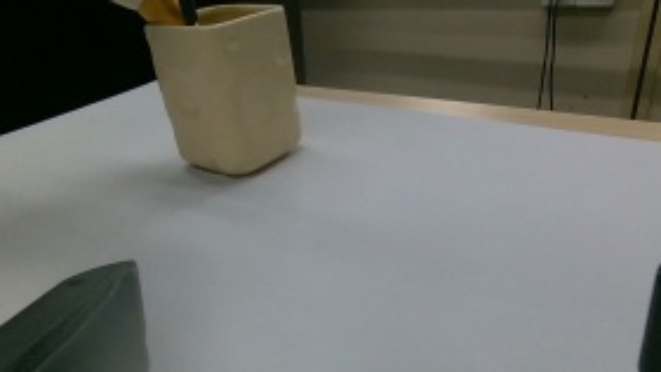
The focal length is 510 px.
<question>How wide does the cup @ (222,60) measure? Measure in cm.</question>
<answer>9.8</answer>
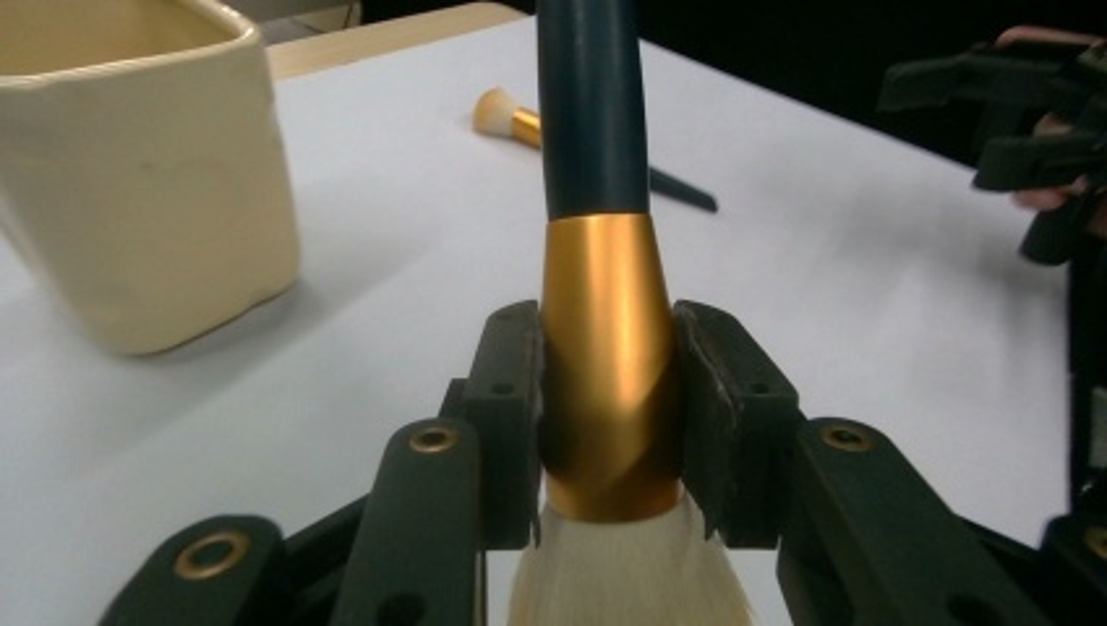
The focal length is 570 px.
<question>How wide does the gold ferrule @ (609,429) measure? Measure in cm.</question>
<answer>1.8</answer>
